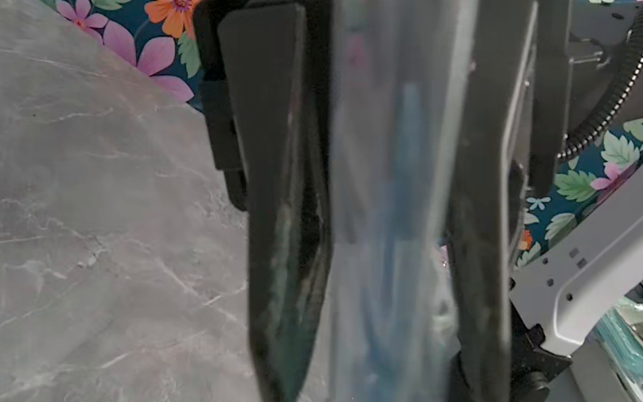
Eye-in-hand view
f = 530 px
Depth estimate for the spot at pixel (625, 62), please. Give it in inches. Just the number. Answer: 9.5
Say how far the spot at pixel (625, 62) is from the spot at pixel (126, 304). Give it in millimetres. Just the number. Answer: 358
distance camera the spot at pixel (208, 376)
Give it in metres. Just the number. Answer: 0.416
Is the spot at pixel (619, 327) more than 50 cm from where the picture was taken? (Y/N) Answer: Y
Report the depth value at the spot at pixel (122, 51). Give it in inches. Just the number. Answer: 27.1
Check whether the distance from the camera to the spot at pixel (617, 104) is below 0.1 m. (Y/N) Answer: N
